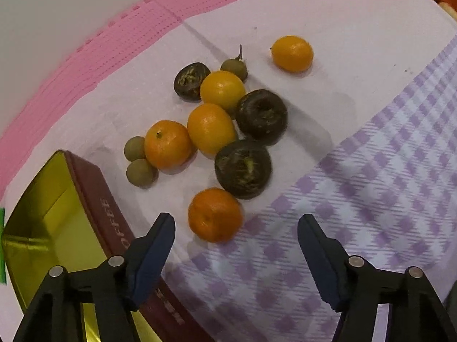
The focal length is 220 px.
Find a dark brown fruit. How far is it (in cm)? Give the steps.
Pixel: (243, 168)
Endpoints: (243, 140), (243, 199)
Size in pixels = 199 − 140 = 59 px
Actual size ≈ 4.1 cm
Depth = focal length × actual size ÷ size in pixels = 220 × 4.1 ÷ 59 = 15.3 cm
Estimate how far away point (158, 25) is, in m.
0.258
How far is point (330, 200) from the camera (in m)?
0.157
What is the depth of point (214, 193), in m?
0.147
